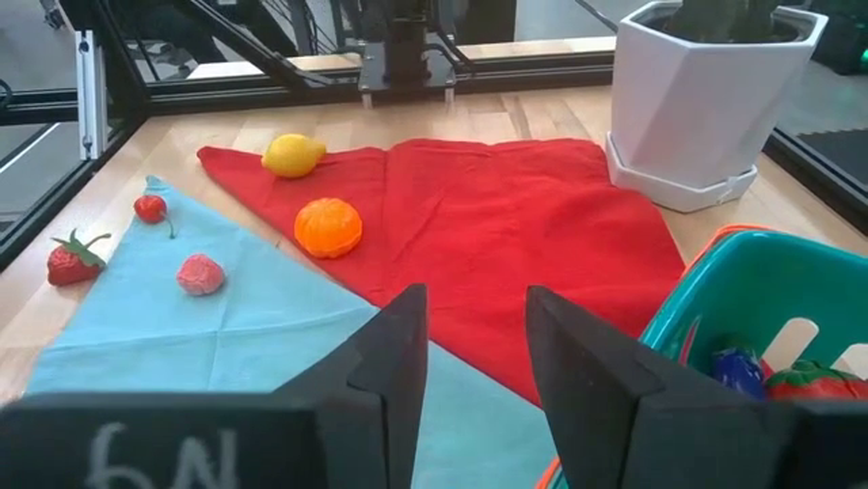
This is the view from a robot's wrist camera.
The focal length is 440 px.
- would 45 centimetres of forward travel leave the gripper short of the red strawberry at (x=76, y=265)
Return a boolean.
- False
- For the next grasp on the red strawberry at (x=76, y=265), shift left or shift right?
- Left
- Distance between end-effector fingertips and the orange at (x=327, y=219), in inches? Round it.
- 10 inches
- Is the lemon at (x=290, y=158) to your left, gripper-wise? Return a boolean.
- True
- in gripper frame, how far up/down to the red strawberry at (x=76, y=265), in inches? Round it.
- Down: 3 inches
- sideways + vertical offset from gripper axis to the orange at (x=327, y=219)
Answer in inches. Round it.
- Left: 4 inches, down: 2 inches
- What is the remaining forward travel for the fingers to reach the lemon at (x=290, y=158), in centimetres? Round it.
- 33 centimetres
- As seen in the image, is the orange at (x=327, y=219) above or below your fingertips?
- Above
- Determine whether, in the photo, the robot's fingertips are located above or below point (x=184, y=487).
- Above
